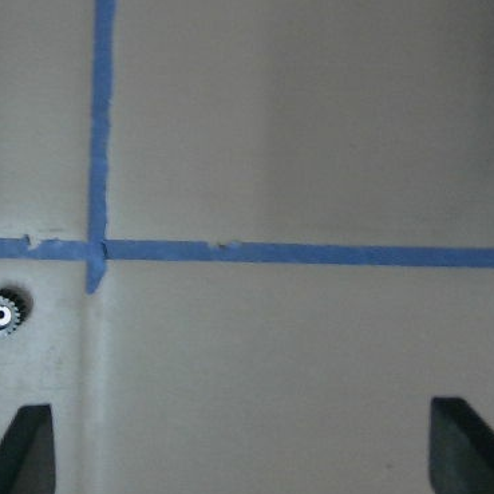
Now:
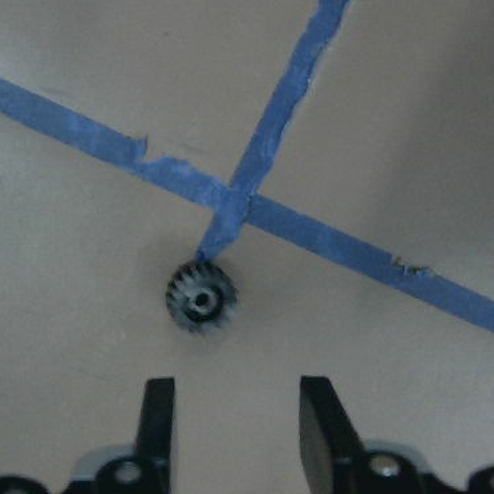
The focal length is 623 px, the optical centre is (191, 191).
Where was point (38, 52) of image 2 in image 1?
out of view
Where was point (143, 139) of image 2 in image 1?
[25, 236]
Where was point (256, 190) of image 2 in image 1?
[105, 238]
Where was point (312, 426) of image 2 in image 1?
on the gripper
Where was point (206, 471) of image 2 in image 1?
[157, 425]
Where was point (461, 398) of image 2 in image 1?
[300, 314]
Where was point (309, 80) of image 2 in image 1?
[105, 161]
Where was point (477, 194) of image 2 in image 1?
[241, 183]
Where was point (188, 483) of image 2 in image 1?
[149, 438]
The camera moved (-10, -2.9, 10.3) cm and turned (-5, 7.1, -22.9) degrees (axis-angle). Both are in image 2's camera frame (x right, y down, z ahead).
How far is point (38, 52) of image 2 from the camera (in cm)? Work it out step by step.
In image 1: out of view, so can't triangulate
Depth by eye: about 18.4 cm
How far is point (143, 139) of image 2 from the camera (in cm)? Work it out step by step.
In image 1: (25, 236)
Lens distortion: small
Without the rotation = (25, 236) rotated by (5, -7.1, 22.9) degrees = (-53, 97)
Disparity in x = -53 - 143 = -196 px
Pixels from centre = -53 - 191 = -244 px
Depth = (focal length * move right - pixels from centre * move ahead) / disparity = (623 * (-10) - (-244) * 10.3) / (-196) = (-6230 - (-2513.2)) / (-196) = -3716.8 / (-196) = 19.0 cm
